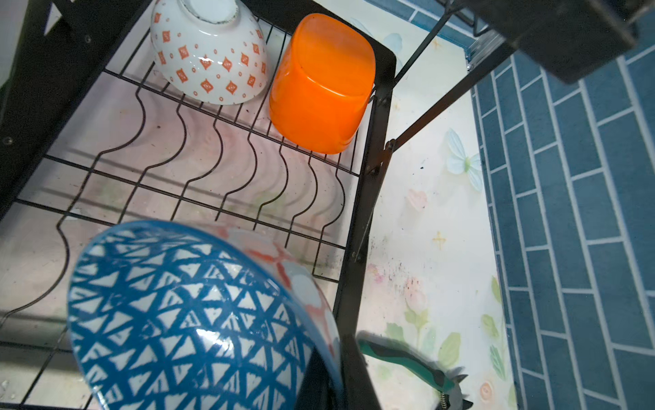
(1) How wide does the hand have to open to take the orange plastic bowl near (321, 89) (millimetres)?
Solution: About 89 millimetres.
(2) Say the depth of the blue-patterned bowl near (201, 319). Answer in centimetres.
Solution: About 12.7 centimetres.
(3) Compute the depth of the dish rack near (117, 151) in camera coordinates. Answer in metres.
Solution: About 0.224 metres.
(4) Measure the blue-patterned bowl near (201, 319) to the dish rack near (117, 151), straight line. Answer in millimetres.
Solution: About 201 millimetres.
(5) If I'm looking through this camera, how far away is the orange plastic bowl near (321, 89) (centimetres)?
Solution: About 20.9 centimetres.
